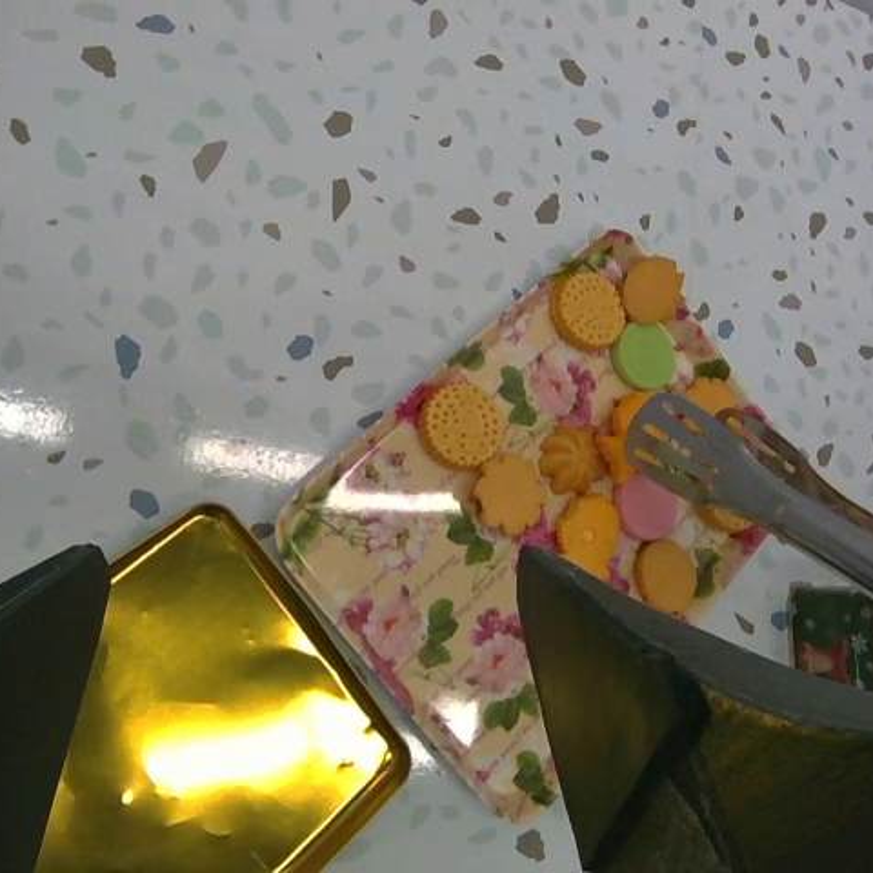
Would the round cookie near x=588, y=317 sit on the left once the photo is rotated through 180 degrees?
yes
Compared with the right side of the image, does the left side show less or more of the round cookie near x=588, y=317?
less
